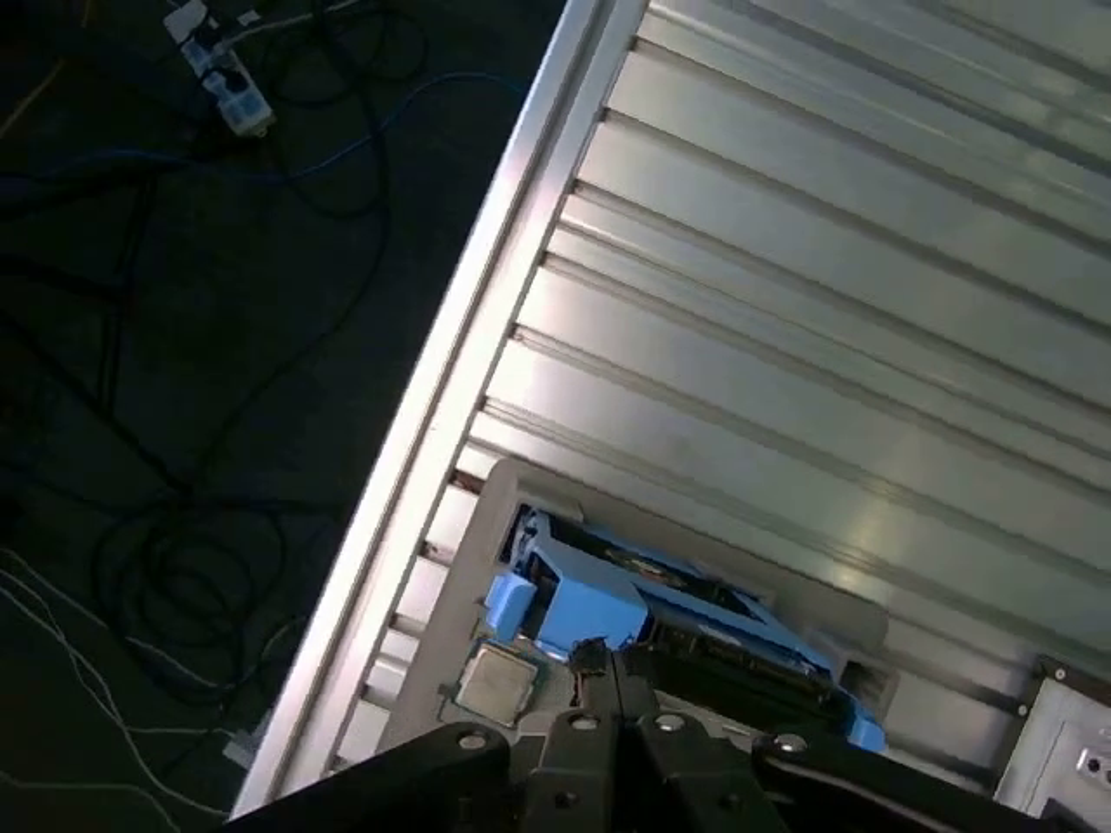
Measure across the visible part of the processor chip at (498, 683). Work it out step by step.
Physical size ≈ 3.4 cm
Opposite edges: (465, 667), (528, 698)
Size in pixels = √((528 − 465)² + (698 − 667)²) = 70 px
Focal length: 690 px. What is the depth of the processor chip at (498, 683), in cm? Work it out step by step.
Distance from the camera = focal length × physical size ÷ size in pixels = 690 × 3.4 ÷ 70 = 33.5 cm
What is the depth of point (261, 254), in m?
1.15
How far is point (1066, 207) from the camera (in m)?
0.35
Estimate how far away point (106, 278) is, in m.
1.13
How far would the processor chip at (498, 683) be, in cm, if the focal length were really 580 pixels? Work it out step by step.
Distance from the camera = focal length × physical size ÷ size in pixels = 580 × 3.4 ÷ 70 = 28.2 cm
